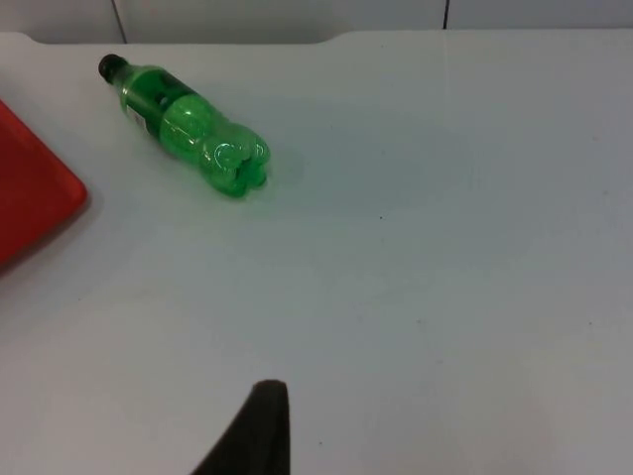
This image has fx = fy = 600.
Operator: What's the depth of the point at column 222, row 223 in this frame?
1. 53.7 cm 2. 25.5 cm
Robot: 1. 53.7 cm
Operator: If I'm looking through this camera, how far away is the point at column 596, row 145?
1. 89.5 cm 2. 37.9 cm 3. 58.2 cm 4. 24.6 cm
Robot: 3. 58.2 cm
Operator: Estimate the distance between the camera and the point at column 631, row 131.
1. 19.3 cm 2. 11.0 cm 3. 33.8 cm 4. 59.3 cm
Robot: 4. 59.3 cm
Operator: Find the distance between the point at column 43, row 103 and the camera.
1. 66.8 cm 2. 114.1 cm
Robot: 1. 66.8 cm
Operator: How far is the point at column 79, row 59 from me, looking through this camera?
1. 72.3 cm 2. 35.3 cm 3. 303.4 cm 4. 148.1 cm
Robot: 1. 72.3 cm
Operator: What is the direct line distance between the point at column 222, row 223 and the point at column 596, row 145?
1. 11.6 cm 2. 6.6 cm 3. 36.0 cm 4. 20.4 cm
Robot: 3. 36.0 cm
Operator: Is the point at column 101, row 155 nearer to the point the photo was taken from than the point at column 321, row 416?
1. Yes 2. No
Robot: 2. No
